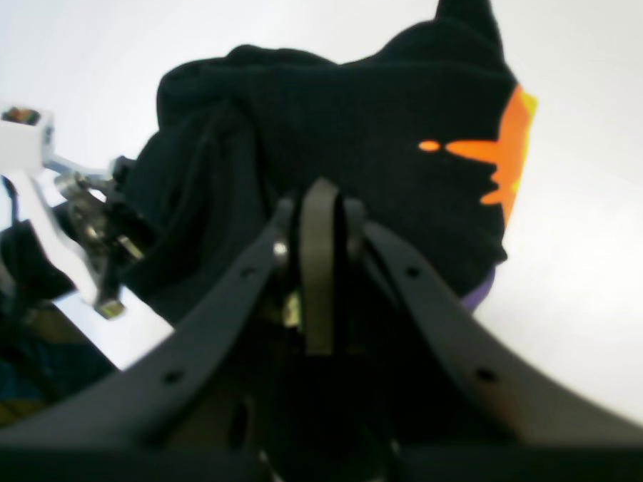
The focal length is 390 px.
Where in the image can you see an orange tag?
(510, 152)

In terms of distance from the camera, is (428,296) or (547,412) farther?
(428,296)

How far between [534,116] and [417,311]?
0.19 meters

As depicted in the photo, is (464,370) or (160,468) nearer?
(160,468)

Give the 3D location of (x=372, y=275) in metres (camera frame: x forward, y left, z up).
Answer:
(0.089, -0.012, -0.008)

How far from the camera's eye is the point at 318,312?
99mm

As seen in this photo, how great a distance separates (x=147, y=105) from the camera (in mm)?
384

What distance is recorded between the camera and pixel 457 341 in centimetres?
6.3

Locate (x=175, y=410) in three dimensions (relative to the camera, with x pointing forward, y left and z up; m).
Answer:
(0.051, 0.019, -0.022)

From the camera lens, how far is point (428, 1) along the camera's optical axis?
25.1cm

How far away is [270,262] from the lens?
0.293 feet

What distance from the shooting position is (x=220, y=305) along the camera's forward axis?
2.96 inches

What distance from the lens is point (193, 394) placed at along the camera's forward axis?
0.05m

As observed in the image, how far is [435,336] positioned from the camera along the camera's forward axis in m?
0.07

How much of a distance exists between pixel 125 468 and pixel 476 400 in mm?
41

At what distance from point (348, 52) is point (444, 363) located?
267mm

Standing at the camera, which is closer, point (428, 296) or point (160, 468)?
point (160, 468)

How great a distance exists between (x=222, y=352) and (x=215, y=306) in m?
0.01
